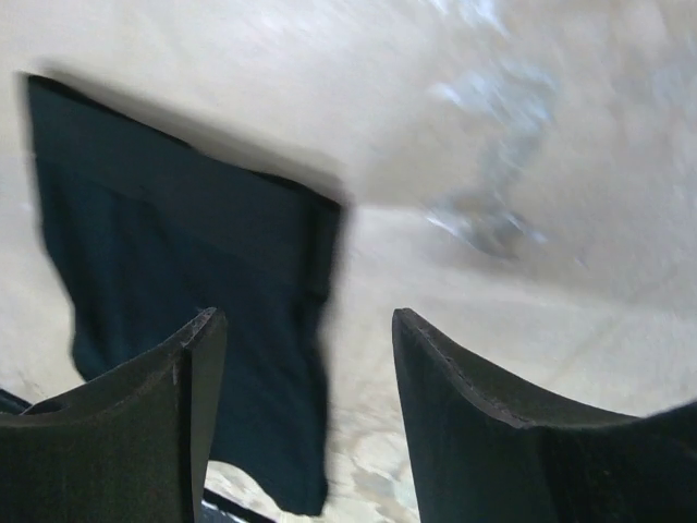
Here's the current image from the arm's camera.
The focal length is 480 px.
Left or right: where is the fabric near (181, 234) relative to the jaws?

Left

